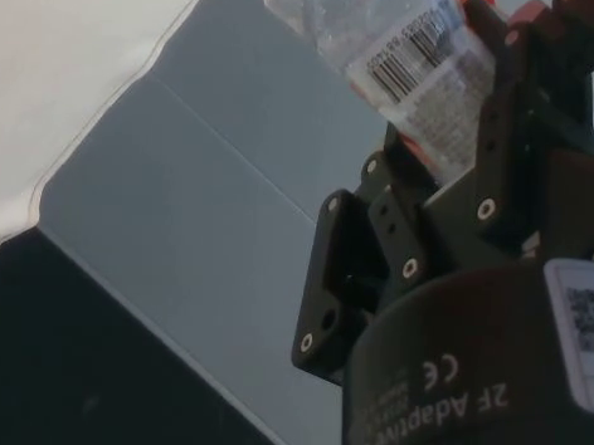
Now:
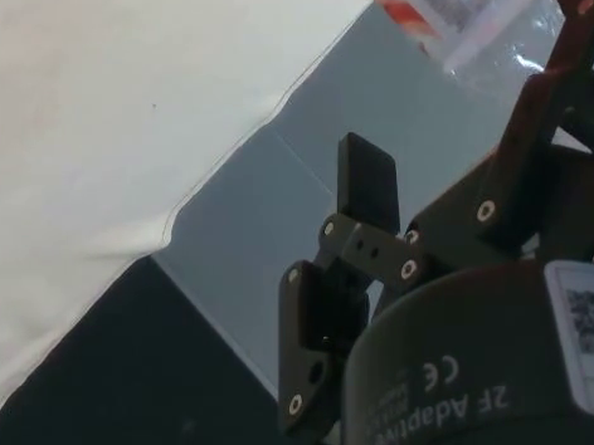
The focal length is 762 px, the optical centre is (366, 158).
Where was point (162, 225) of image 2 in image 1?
[27, 202]
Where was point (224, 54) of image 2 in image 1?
[67, 1]
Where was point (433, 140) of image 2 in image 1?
[333, 80]
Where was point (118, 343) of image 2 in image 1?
[4, 324]
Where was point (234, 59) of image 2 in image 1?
[83, 6]
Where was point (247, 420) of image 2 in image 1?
[156, 388]
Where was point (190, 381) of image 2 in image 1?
[90, 355]
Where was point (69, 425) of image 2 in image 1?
out of view
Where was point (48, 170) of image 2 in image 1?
out of view
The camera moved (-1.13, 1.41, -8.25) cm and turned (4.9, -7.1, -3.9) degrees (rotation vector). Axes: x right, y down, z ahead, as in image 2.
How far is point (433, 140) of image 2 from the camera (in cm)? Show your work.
Same point in image 1: (333, 80)
Lens distortion: small
Corrected for the turn = (333, 80) rotated by (-4.9, 7.1, 3.9) degrees = (431, 147)
Shift in y = 147 − 140 = 7 px, too small to triangulate
Depth by eye ≈ 141.8 cm
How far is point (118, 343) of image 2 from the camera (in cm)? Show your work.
Same point in image 1: (4, 324)
Lens distortion: small
Corrected for the turn = (4, 324) rotated by (-4.9, 7.1, 3.9) degrees = (96, 362)
Shift in x = 96 − 118 = -22 px
Pixels from centre = 96 − 366 = -270 px
Depth = (focal length × move right − pixels from centre × move ahead) / shift = (762 × (-1.13) − (-270) × (-8.25)) / (-22) = (-861.06 − 2227.5) / (-22) = -3088.56 / (-22) = 140.4 cm
